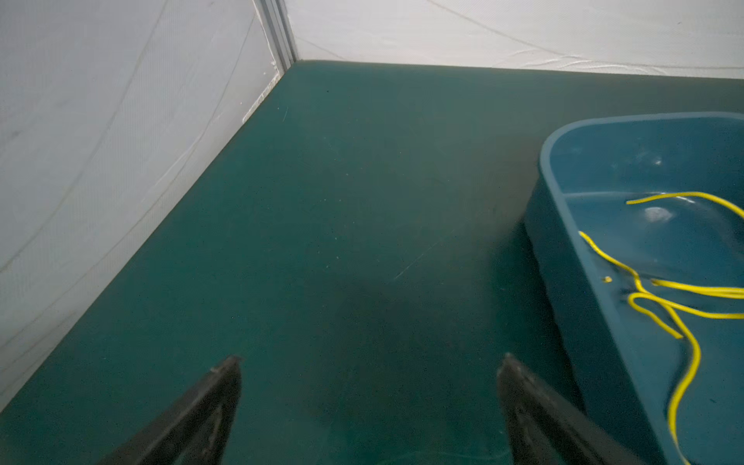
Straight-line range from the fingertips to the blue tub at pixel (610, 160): 23.4 cm.
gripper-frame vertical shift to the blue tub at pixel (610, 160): Up: 3.9 cm.
